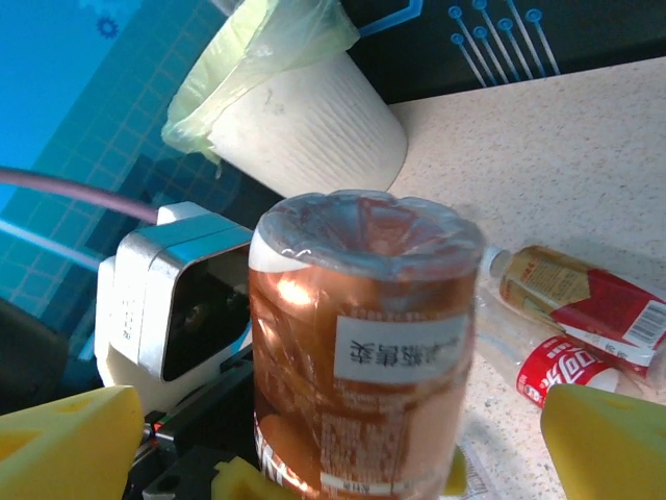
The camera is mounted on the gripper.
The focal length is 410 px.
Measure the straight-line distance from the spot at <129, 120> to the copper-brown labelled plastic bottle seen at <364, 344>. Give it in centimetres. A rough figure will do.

69 cm

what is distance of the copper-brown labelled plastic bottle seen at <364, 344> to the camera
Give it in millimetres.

82 mm

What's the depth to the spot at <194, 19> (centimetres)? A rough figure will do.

67 cm

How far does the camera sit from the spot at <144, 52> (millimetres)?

640 mm

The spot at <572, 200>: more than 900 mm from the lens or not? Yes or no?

no

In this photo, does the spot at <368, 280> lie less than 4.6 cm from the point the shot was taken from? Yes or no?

no

